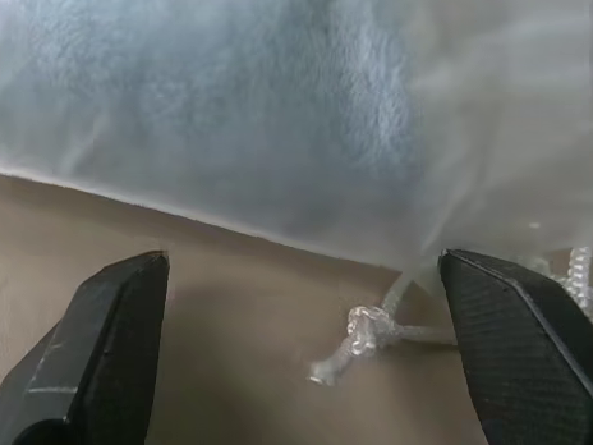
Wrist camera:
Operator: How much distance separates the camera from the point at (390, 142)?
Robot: ~0.09 metres
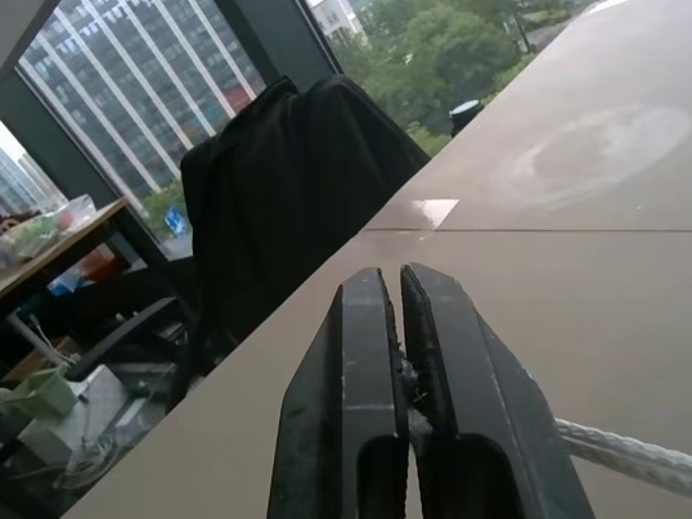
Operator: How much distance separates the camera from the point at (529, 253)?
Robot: ~0.34 metres
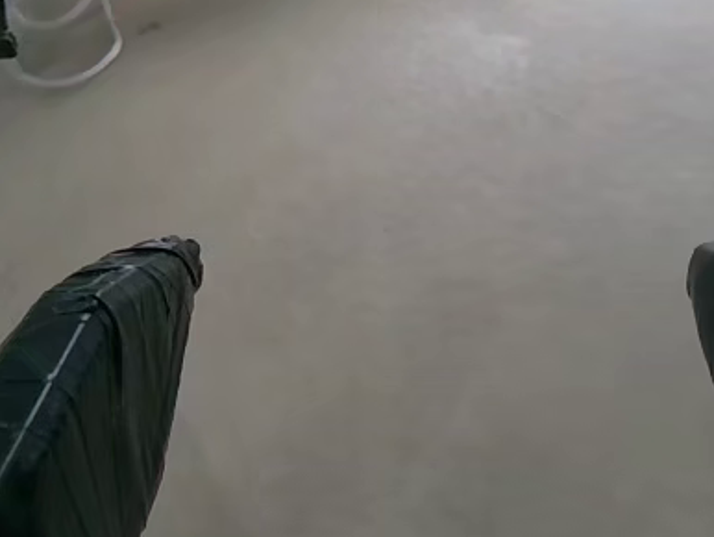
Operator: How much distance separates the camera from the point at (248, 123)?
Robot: ~0.22 metres
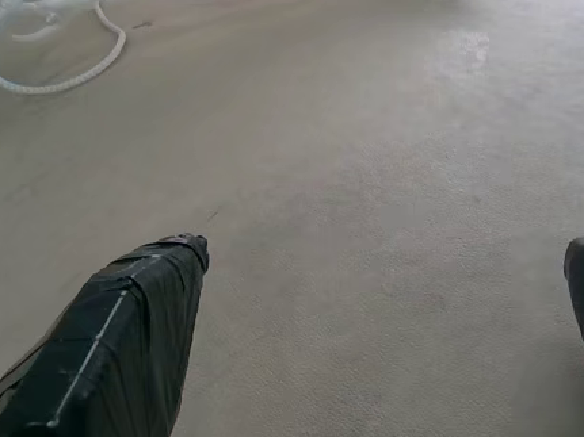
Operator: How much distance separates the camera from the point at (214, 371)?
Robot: ~0.11 metres
